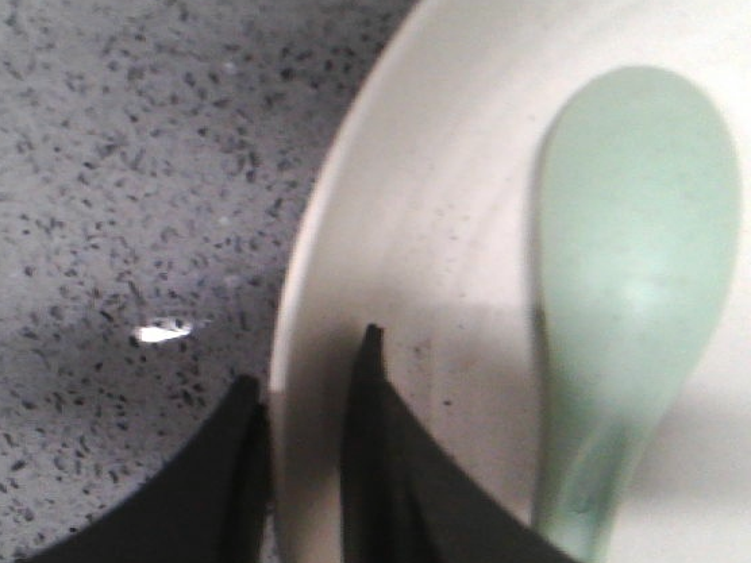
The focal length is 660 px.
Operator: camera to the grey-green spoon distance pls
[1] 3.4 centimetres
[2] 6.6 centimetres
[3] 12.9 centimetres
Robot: 3
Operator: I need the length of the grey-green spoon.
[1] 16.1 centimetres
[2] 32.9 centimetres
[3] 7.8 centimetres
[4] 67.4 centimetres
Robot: 3
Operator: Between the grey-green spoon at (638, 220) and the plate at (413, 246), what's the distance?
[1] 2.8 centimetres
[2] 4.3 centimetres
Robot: 2
